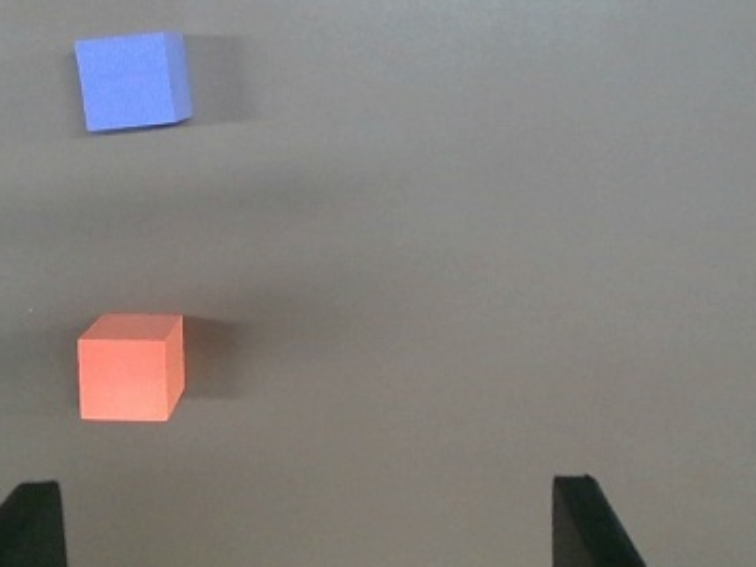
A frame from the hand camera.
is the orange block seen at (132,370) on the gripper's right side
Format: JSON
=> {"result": false}
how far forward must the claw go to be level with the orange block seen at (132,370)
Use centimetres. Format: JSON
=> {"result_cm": 40.8}
